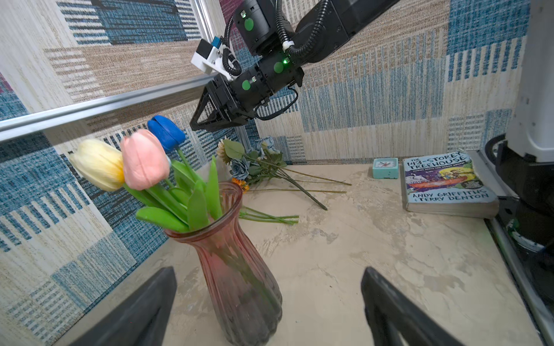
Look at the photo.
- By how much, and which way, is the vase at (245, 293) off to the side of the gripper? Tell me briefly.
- 2.5 centimeters to the left, approximately.
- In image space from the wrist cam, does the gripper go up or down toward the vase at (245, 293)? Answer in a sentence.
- Move down in the image.
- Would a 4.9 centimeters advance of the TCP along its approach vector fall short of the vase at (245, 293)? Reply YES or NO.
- YES
